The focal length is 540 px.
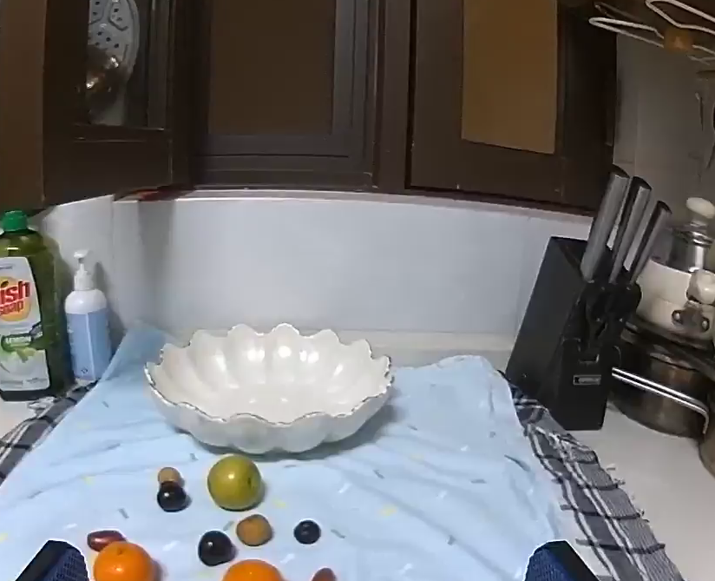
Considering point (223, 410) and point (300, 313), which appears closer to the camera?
point (223, 410)

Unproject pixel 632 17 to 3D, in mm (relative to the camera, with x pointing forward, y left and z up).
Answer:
(562, -355, 365)

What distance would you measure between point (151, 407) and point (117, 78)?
1.408ft

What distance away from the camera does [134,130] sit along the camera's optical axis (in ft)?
1.83

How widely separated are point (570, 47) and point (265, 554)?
0.85 m

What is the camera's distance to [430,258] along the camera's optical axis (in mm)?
760

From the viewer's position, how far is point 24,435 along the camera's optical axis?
0.51 m

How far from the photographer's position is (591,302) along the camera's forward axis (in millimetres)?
577

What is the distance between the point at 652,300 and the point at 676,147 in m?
0.27

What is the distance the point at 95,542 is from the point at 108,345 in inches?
14.24

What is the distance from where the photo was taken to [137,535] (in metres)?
0.39

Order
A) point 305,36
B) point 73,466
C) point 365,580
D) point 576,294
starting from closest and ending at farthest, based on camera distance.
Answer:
point 365,580, point 73,466, point 576,294, point 305,36

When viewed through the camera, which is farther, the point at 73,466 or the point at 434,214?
the point at 434,214

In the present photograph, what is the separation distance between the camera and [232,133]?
0.82 m

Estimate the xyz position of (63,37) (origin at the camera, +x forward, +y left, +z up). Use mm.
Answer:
(393, 253, 242)

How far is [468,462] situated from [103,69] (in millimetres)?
643

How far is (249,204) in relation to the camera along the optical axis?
27.79 inches

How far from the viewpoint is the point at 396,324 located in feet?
2.56

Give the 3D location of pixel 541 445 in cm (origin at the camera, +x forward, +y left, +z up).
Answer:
(59.2, -22.2, -17.7)

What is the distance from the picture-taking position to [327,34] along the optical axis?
805mm

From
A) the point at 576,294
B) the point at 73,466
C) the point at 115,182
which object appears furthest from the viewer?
the point at 576,294

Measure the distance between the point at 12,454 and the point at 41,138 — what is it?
339 mm

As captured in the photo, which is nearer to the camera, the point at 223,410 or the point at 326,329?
the point at 223,410
